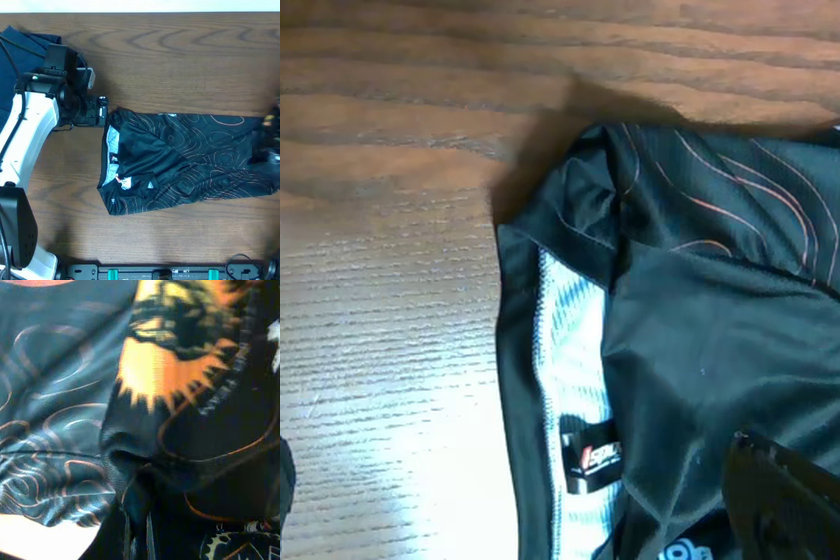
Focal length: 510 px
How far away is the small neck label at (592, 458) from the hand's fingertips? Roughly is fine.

0.13 m

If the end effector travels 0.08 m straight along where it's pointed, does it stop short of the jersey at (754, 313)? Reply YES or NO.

YES

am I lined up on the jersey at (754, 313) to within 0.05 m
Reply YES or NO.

NO

